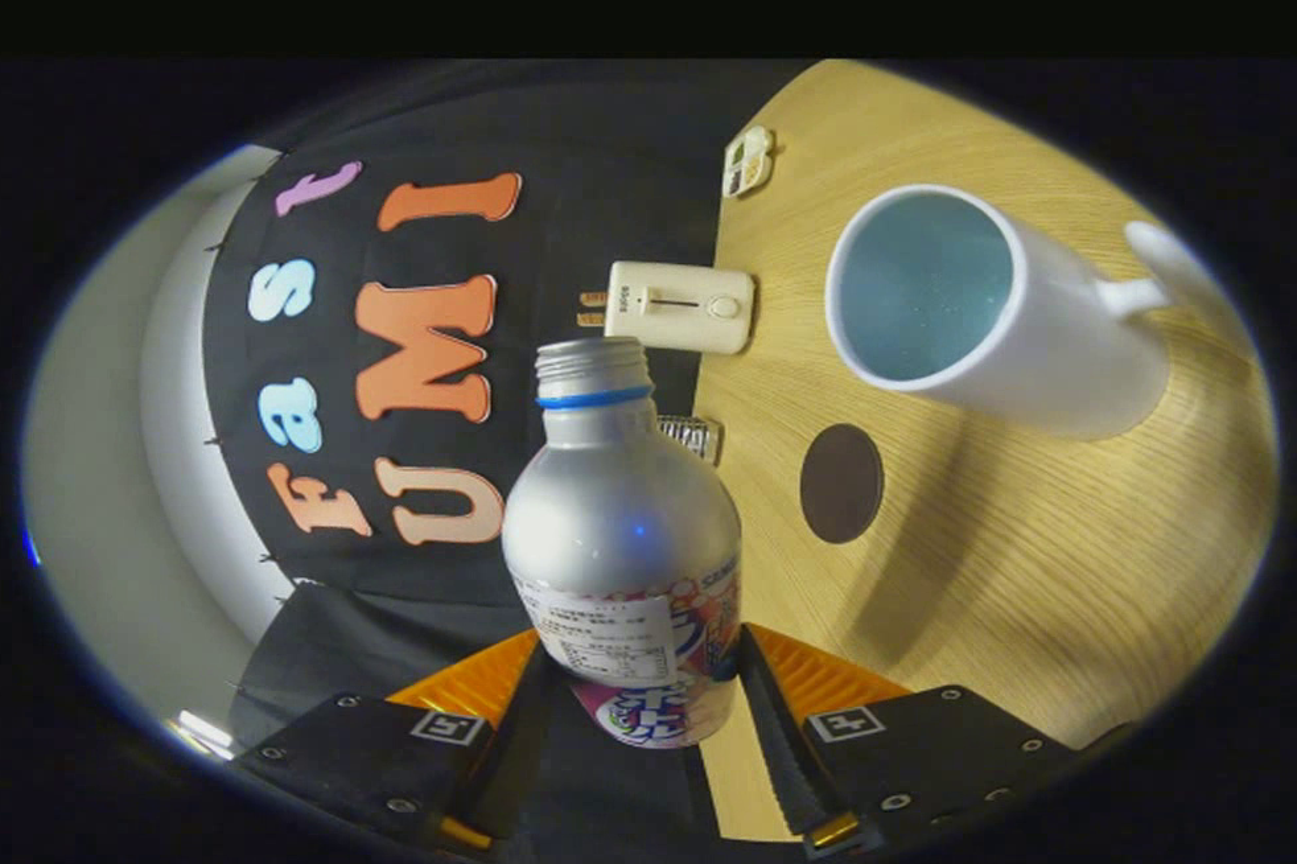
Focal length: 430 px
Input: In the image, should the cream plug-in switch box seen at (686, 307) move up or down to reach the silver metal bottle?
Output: down
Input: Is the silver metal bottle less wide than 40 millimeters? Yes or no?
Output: No
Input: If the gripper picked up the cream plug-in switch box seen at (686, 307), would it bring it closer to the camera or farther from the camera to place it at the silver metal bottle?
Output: closer
